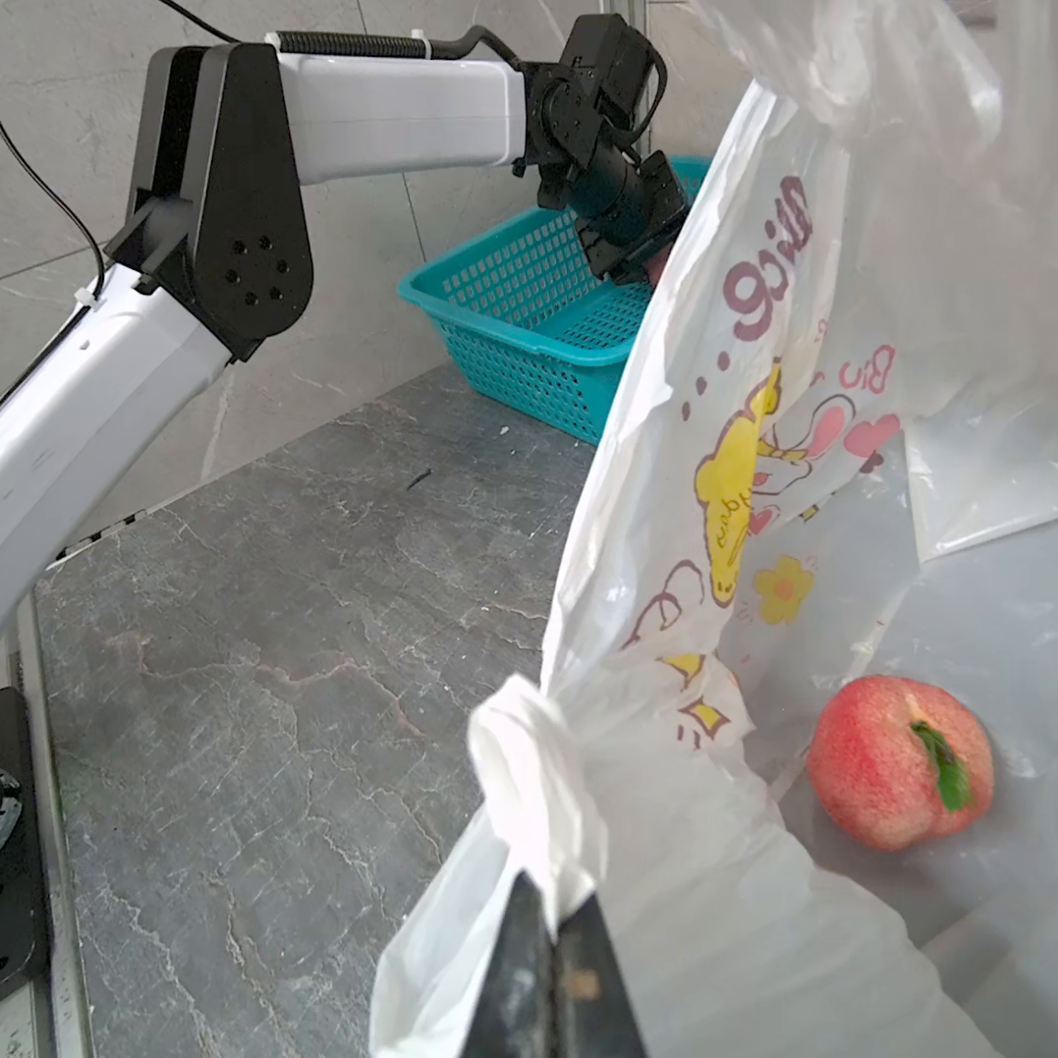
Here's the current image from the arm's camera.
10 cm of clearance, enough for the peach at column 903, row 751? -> Yes.
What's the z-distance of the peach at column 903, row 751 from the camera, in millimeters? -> Around 252 mm.
